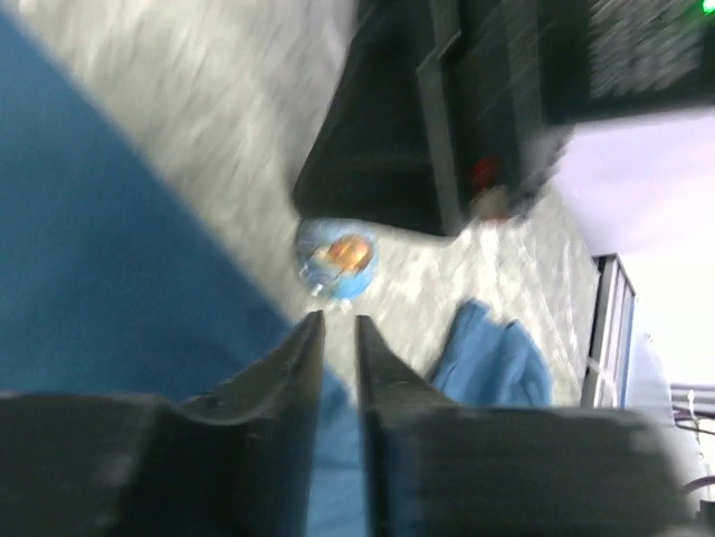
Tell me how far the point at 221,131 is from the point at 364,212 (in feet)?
0.213

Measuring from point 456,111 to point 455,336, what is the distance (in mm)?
163

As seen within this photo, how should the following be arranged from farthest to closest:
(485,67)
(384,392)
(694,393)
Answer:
(694,393), (485,67), (384,392)

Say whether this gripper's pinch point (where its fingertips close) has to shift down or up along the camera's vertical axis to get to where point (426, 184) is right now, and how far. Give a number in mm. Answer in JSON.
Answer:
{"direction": "up", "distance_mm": 46}

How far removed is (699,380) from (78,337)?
30.39 inches

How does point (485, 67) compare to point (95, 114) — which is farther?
point (95, 114)

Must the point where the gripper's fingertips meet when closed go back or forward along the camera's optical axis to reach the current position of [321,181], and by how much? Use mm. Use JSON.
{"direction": "forward", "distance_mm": 19}

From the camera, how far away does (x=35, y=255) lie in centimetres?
12.1

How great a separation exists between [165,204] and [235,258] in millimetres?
32

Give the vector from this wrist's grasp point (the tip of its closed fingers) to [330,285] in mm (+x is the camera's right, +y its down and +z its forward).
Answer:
(-6, -11, 46)

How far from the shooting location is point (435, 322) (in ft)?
0.824

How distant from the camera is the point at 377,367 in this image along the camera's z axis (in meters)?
0.096

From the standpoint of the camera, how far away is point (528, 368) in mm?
286

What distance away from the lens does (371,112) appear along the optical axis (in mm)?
141

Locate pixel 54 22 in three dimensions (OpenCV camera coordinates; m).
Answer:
(-0.093, -0.076, 0.133)

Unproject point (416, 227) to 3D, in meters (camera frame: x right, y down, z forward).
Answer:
(0.020, -0.014, 0.143)

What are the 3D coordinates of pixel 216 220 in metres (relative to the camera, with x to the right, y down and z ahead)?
(-0.052, -0.019, 0.163)

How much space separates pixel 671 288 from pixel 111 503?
2.054ft

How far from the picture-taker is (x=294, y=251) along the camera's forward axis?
0.615 feet

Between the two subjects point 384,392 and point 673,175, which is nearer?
point 384,392

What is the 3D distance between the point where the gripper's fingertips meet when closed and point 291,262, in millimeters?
47

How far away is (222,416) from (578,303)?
42.1 cm

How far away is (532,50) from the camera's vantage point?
0.100 meters

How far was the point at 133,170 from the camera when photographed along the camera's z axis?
5.60 inches

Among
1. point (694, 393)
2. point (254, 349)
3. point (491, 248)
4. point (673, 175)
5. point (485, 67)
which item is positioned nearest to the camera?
point (485, 67)

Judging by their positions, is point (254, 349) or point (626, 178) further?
point (626, 178)

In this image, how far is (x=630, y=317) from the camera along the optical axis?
20.64 inches
